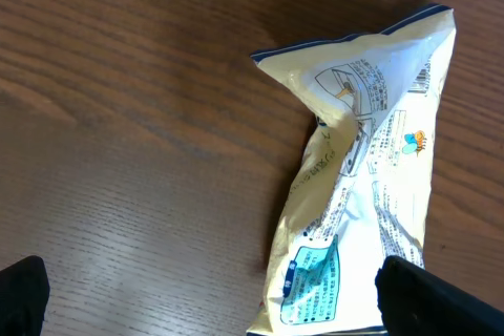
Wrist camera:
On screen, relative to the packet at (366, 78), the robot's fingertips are lower.
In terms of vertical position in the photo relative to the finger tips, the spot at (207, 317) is further down.
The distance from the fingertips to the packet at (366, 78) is 5.2 in.
